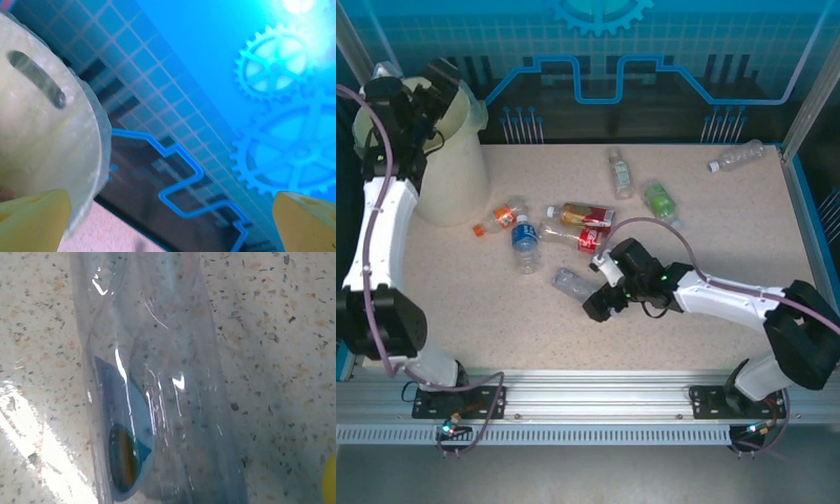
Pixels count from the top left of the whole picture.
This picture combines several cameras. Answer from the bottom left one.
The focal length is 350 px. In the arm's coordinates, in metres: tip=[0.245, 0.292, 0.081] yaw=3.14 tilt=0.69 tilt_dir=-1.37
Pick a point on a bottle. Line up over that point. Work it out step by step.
Bottle: pixel (155, 364)
Where the gripper would land: (163, 459)
Error right in the image ≈ -0.003 m
Error up in the image ≈ 0.033 m
Image right, in the arm's axes = (cos(yaw), sin(yaw)) = (cos(3.14), sin(3.14)) = (-1.000, 0.002)
Image up, in the arm's axes = (-sin(yaw), cos(yaw)) = (-0.002, -1.000)
Move = error right * image right + error up * image up = -0.003 * (-1.000, 0.002) + 0.033 * (-0.002, -1.000) = (0.003, -0.033) m
New position = tip + move = (0.245, 0.292) + (0.003, -0.033) = (0.248, 0.259) m
Length of the move = sqrt(0.003^2 + (-0.033)^2) = 0.033 m
Lined up before moving (within 0.02 m)? 0.033 >= 0.02, so no
